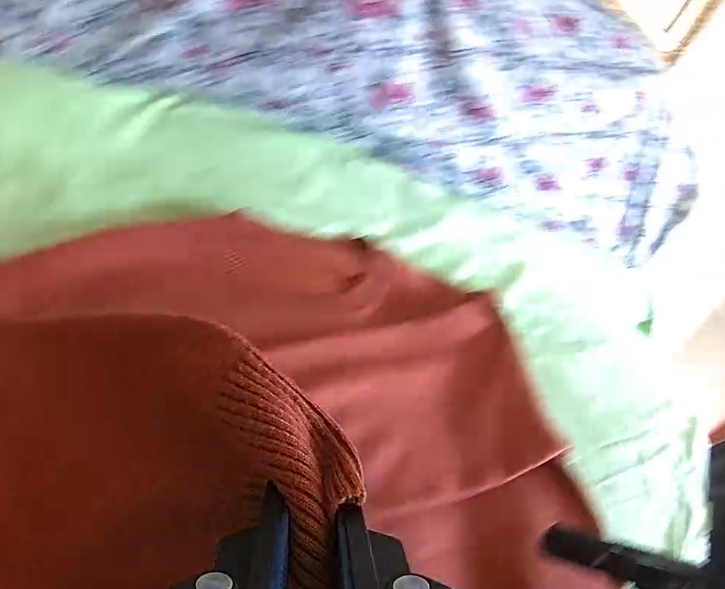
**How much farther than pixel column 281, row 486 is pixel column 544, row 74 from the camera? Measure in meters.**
0.44

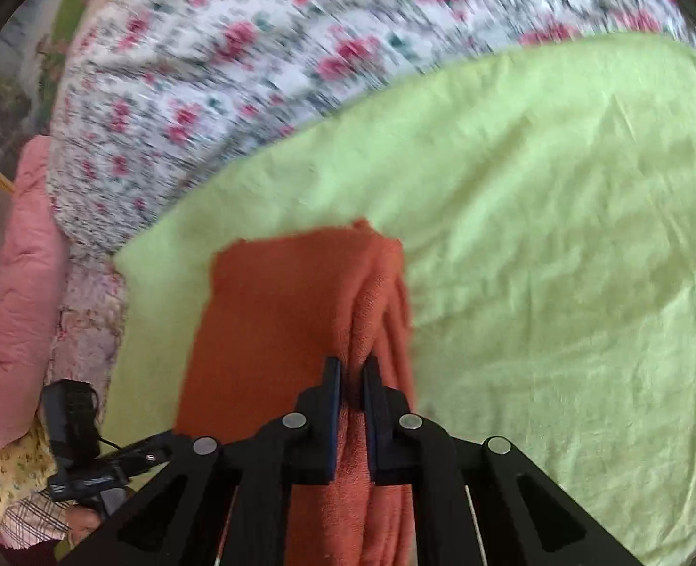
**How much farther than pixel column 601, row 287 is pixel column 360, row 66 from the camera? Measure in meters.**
0.07

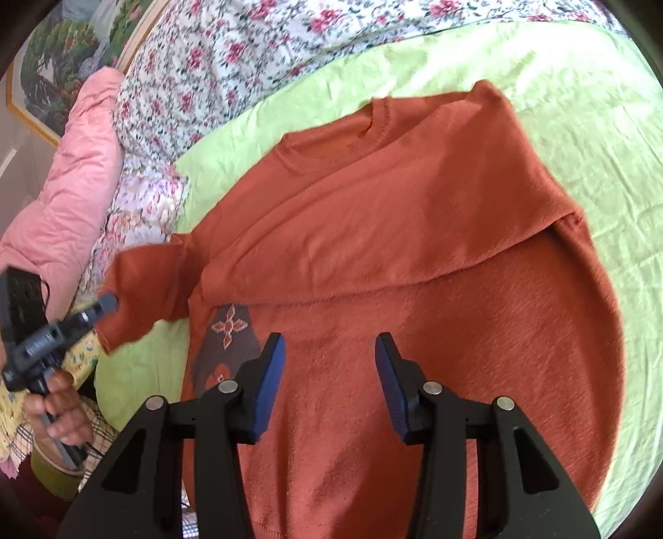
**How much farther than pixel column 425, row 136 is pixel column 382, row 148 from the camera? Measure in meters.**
0.04

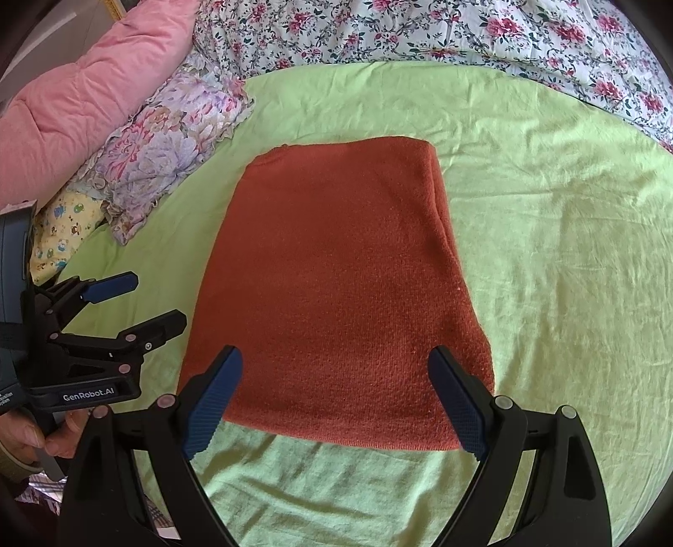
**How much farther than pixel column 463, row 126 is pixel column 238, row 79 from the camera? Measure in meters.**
0.15

